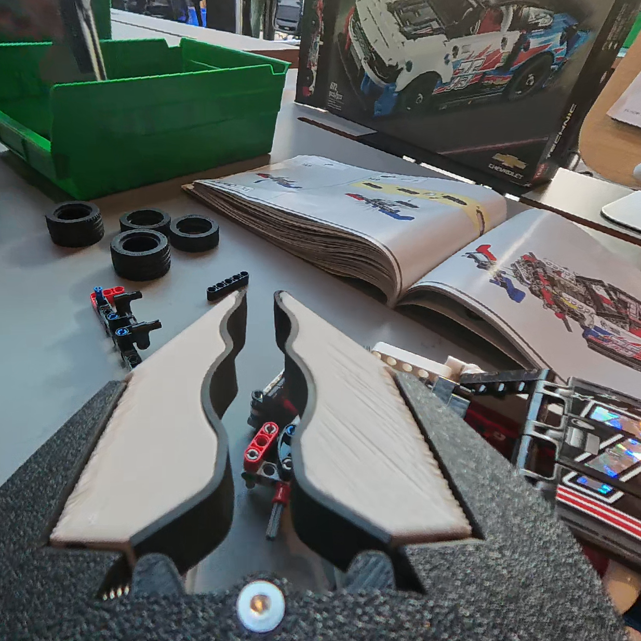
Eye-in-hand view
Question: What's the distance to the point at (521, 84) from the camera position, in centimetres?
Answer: Approx. 53.3 centimetres

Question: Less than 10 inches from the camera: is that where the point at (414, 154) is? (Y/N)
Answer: N

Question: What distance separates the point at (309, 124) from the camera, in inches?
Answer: Approx. 27.4 inches

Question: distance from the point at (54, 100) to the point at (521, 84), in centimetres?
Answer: Approx. 49.8 centimetres

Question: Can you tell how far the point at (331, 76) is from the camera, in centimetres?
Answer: Approx. 72.6 centimetres

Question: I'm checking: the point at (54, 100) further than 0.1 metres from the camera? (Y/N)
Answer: Y

